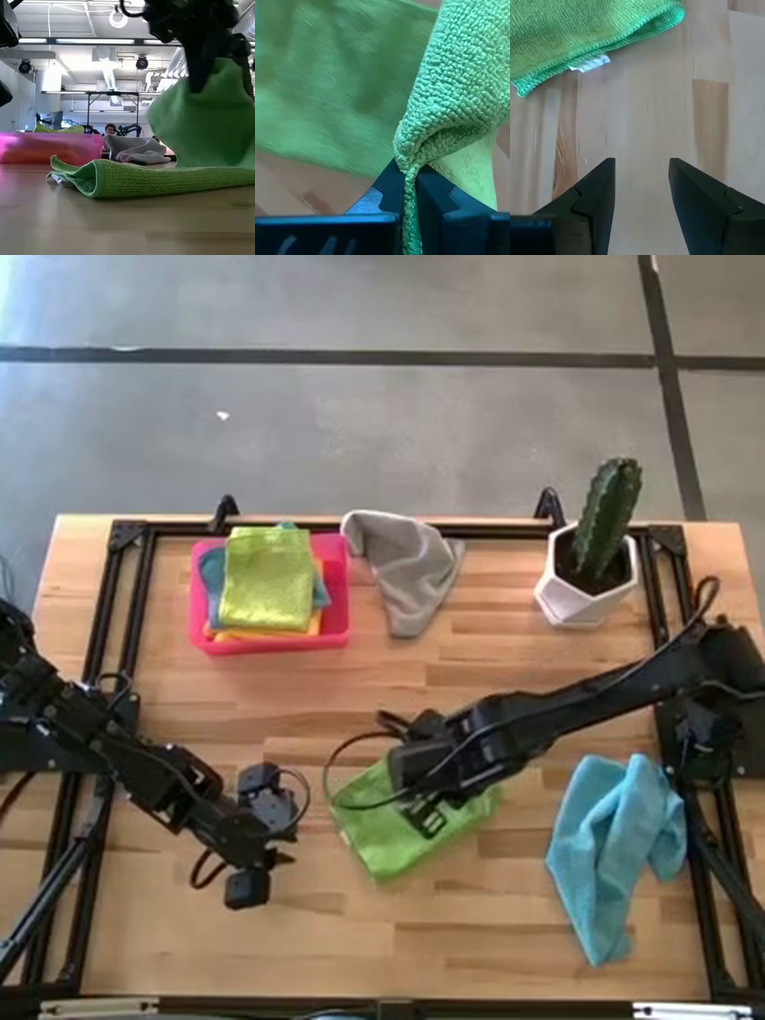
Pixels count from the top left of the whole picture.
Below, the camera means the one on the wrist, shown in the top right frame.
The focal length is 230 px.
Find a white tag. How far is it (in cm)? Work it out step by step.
Location: (588, 63)
Edges: (575, 70), (608, 57)
Apparent span = √((608 − 575)² + (70 − 57)²) = 35 px
Physical span ≈ 2.3 cm
Depth = focal length × physical span ÷ apparent span = 230 × 2.3 ÷ 35 = 15.1 cm
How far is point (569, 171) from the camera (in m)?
0.138
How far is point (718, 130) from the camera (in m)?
0.167
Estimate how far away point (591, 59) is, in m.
0.147
